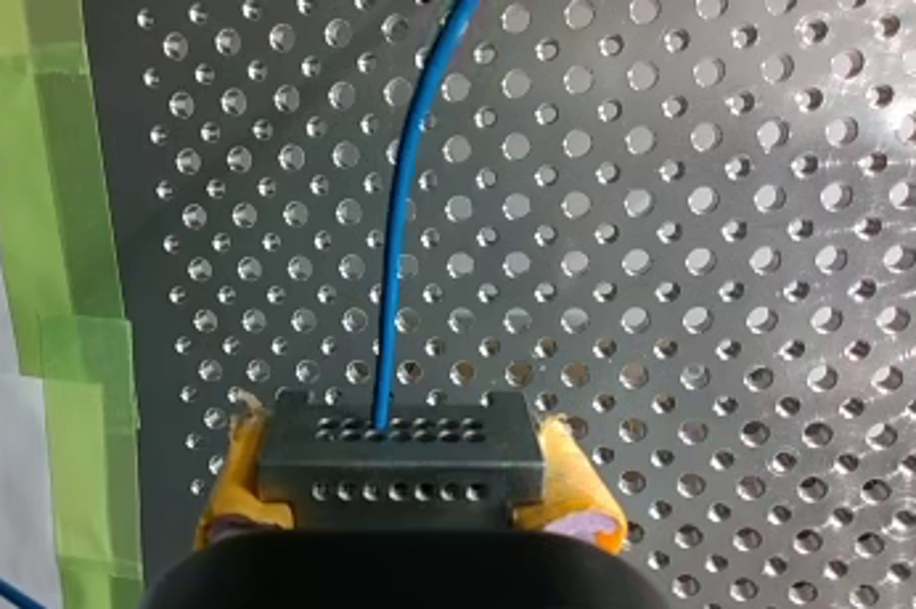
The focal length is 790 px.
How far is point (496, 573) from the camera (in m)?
0.081
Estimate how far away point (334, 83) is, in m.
0.278
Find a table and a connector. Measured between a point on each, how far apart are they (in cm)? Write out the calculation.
Table: at (681, 266), depth ≈ 26.9 cm
Connector: at (401, 440), depth ≈ 12.1 cm
Difference in the image plane ≈ 10.5 cm
Depth difference = 26.9 − 12.1 = 14.8 cm
Straight-line distance = √(difference in the image plane² + depth difference²) = √(10.5² + 14.8²) = 18.1 cm
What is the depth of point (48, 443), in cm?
33.8
